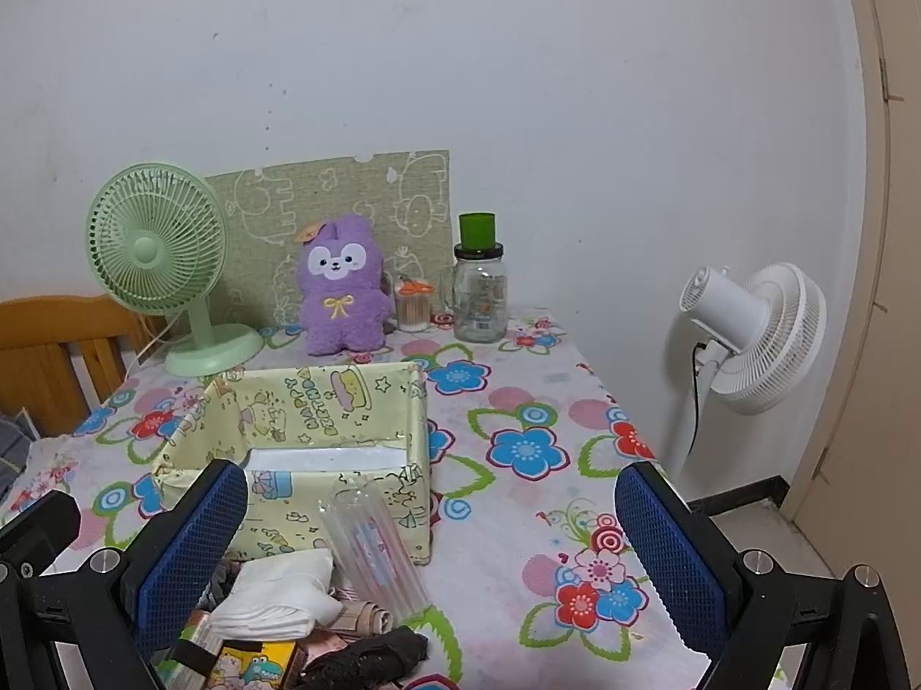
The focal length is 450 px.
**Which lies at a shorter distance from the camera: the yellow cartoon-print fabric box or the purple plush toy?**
the yellow cartoon-print fabric box

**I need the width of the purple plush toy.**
about 13.0 cm

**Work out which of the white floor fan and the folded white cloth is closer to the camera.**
the folded white cloth

